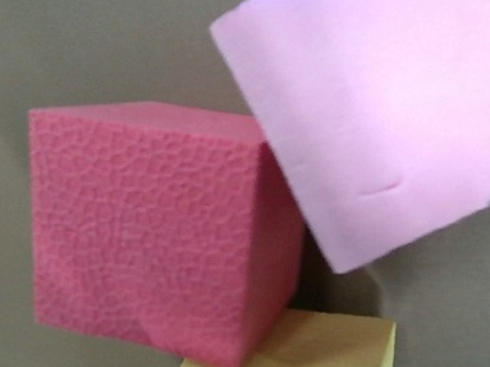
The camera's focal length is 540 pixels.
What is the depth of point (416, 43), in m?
0.108
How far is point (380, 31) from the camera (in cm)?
10.9
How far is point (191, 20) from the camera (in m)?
0.175
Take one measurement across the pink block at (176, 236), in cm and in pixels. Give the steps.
Actual size: about 7.8 cm
Edges: (34, 236), (302, 236)
Apparent size = 302 - 34 = 268 px
